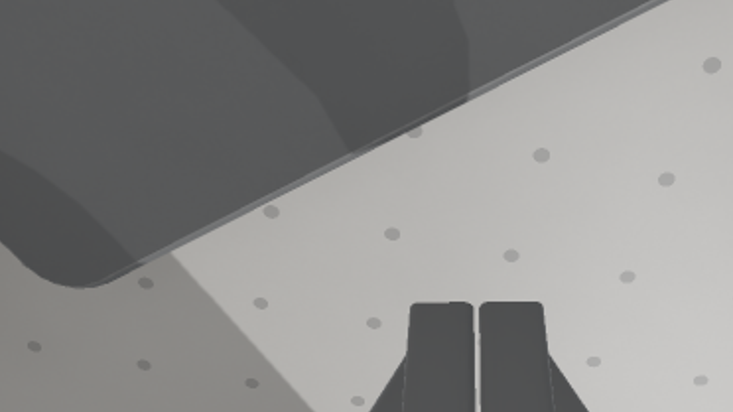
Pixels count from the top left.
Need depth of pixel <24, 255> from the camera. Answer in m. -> 0.153
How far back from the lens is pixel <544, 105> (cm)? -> 13.4
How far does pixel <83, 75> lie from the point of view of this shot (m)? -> 0.132
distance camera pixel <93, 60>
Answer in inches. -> 5.1
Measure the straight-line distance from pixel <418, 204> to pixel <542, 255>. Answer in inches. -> 0.9
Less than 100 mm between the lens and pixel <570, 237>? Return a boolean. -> False
